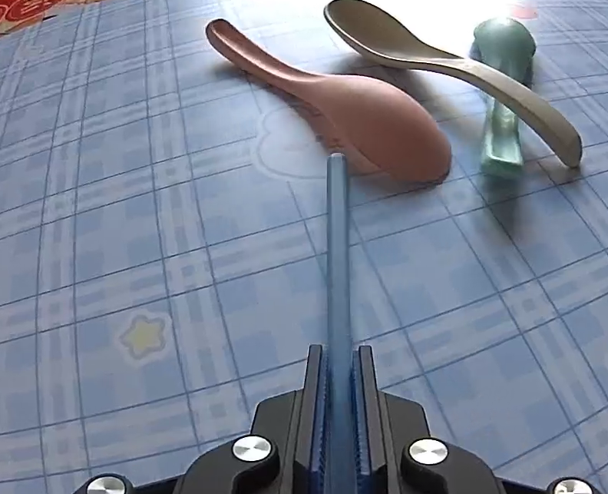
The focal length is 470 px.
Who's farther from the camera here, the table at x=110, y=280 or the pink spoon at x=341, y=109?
The pink spoon sits farther back.
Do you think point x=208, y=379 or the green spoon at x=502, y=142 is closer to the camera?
The nearer one is point x=208, y=379.
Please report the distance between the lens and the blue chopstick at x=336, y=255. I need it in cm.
15.2 cm.
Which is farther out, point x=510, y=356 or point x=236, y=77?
That would be point x=236, y=77.
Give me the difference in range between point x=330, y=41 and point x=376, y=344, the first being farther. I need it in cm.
Depth difference is 10.3 cm.
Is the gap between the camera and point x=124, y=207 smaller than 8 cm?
no
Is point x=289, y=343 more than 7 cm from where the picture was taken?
yes
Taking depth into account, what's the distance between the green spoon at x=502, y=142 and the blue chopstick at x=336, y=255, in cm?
Around 8.1 cm, point to point.
